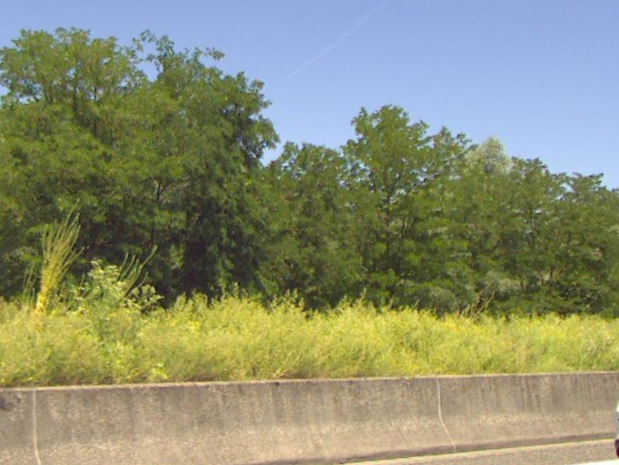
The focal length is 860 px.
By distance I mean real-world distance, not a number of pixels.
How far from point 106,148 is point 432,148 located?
19960 mm

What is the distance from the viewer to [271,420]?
8.64 meters

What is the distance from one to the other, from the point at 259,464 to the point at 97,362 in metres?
1.85

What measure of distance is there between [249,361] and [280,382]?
0.37m

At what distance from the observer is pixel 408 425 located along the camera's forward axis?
9.88 metres

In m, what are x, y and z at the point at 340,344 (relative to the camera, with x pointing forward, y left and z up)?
(9.92, -0.32, -1.22)

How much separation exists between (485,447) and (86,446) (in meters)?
3.20

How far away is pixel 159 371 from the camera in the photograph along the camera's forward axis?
26.1ft

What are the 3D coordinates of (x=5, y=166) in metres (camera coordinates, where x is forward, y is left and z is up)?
(31.69, 11.55, 2.53)

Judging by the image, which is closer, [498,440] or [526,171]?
[498,440]

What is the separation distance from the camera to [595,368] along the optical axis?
20.0 ft

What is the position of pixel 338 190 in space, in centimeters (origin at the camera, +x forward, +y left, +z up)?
(4289, -122, 191)

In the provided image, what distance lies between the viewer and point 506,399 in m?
6.02

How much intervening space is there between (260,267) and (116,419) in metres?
34.8

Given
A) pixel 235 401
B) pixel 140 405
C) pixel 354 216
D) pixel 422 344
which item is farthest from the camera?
pixel 354 216

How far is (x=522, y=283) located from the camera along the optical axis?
5903cm

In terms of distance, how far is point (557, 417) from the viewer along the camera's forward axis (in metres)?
4.94

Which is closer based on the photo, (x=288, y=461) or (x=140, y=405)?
(x=140, y=405)

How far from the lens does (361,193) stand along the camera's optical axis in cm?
4437

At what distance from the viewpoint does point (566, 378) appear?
5.99m

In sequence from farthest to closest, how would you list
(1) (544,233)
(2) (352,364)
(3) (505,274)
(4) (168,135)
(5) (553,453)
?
(3) (505,274) > (1) (544,233) > (4) (168,135) > (2) (352,364) > (5) (553,453)

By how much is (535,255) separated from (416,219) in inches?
589
